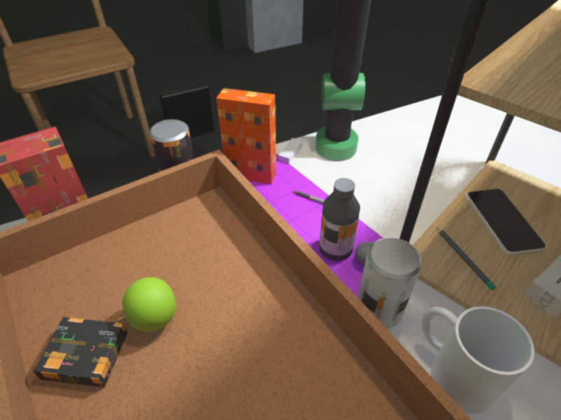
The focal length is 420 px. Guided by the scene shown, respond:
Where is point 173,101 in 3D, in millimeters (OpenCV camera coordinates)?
(-481, -487, 1868)

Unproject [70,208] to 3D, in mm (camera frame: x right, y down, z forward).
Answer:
(-323, -3, 639)

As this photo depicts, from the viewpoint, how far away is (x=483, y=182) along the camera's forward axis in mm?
774

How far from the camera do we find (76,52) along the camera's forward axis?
1664 mm

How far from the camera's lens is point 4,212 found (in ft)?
5.482

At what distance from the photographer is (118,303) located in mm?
602

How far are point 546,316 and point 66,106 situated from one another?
7.793 ft

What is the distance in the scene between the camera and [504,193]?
2.426 ft

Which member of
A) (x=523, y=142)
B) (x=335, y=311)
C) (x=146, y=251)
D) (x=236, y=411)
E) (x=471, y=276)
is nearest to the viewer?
(x=236, y=411)

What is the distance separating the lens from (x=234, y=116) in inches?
27.61

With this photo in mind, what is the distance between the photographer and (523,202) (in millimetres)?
734

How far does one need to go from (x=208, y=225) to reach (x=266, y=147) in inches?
6.64

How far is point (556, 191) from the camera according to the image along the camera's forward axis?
75.5 cm

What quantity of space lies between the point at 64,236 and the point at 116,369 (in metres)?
0.242

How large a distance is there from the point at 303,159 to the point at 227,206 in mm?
200

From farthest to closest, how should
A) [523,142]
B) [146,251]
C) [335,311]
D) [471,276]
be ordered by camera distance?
[523,142] → [146,251] → [471,276] → [335,311]

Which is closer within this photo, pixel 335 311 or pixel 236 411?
pixel 236 411

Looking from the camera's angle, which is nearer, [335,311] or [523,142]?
[335,311]

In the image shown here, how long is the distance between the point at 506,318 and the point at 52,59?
1.771 m

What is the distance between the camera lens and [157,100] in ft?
7.501

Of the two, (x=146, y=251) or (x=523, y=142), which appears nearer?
(x=146, y=251)

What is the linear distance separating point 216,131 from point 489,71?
172.8 centimetres

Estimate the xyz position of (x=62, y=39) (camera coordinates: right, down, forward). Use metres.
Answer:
(-0.918, -0.720, 1.752)
